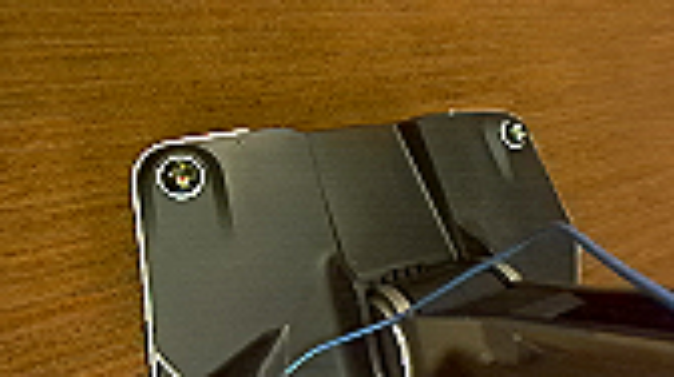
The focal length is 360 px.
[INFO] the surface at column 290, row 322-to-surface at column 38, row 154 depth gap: 230 mm.
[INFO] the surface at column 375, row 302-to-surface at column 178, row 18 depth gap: 388 mm.
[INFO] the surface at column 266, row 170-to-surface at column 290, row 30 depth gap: 387 mm.
